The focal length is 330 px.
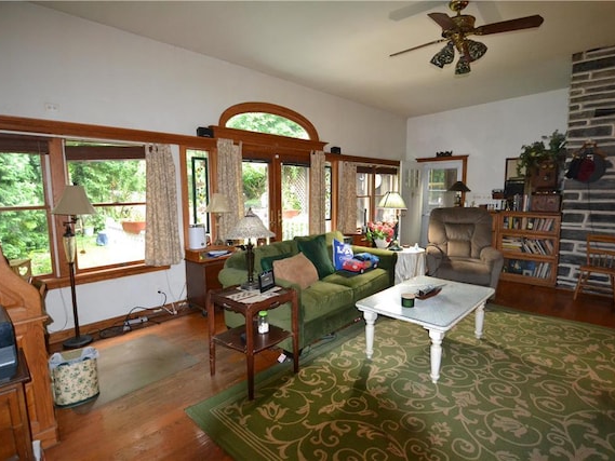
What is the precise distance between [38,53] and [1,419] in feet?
9.78

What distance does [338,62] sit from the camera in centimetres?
413

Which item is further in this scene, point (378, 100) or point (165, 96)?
point (378, 100)

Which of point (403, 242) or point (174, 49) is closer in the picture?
point (174, 49)

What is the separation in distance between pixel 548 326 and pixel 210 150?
14.2 feet

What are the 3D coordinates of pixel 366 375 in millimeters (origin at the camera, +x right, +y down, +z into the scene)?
(472, 1145, 2582)

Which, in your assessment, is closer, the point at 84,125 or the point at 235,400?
the point at 235,400

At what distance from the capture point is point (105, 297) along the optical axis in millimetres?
3508

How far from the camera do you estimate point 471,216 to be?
464cm

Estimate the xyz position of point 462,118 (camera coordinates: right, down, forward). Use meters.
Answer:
(3.12, -2.27, 6.54)

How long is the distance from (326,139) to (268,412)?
4.43 m

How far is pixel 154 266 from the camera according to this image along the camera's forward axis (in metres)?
3.78

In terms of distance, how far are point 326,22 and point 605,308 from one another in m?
4.65

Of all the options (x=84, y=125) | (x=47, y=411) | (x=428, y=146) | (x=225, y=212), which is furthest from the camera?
(x=428, y=146)

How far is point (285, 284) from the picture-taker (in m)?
2.74

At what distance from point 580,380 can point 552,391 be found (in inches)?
13.4

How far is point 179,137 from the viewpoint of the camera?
382cm

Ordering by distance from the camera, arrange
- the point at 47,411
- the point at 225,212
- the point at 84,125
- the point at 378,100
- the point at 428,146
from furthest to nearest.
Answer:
the point at 428,146 > the point at 378,100 > the point at 225,212 > the point at 84,125 > the point at 47,411

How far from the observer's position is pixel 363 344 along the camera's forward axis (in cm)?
308

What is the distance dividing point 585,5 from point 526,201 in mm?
2975

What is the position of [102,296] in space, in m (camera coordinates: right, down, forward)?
(-2.16, 0.69, 3.48)

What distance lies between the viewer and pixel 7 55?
2.79 metres

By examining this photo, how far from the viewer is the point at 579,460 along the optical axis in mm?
1751
